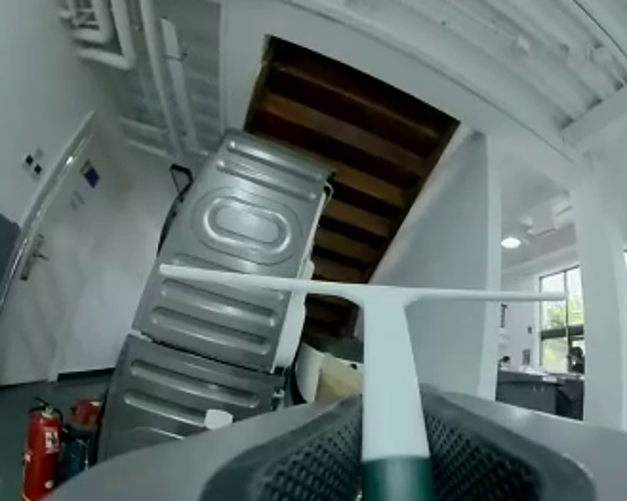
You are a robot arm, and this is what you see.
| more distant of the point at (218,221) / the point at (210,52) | The point at (210,52) |
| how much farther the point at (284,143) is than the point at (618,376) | 1.05m |
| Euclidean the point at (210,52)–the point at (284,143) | 0.84m |
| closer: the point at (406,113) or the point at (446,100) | The point at (446,100) |
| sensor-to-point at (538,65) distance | 1.16m |
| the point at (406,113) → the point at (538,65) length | 0.85m |
